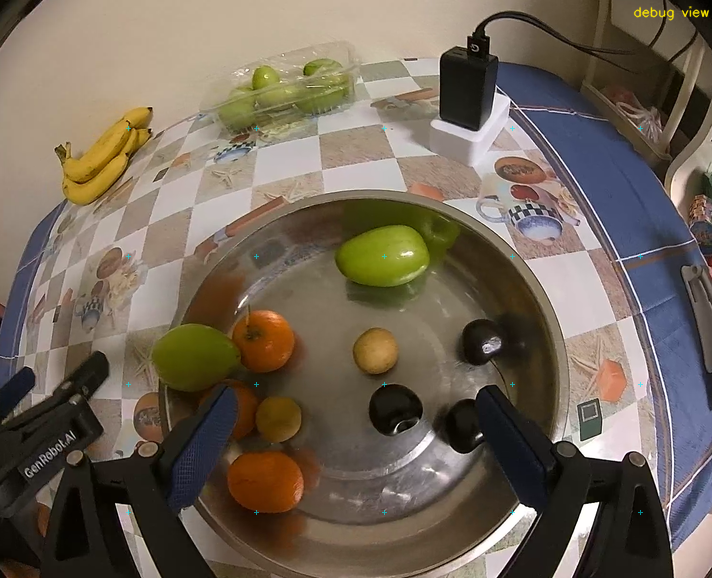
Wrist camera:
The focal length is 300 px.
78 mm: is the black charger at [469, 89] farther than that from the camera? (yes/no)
yes
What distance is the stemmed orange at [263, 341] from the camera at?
Estimated at 152 mm.
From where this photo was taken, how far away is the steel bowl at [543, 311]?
Roughly 135 mm.
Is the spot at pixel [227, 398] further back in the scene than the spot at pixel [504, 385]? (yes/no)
no
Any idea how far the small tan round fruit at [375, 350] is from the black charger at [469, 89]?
Looks like 203 mm.
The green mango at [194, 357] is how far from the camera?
The camera is 132 mm from the green mango at [194, 357].
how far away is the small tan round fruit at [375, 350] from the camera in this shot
The small tan round fruit at [375, 350] sits about 150 mm away.
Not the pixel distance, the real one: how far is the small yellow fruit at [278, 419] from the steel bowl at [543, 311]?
Close to 154 mm.
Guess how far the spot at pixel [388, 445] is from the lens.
About 146 mm from the camera.
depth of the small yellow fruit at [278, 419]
About 143 mm from the camera.
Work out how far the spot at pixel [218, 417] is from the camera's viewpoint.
It's roughly 85 mm from the lens.
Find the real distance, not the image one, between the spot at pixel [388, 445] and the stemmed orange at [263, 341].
I get 90 mm.
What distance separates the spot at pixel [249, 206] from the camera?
240 mm or so.
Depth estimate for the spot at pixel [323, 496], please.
It's about 137 mm away.
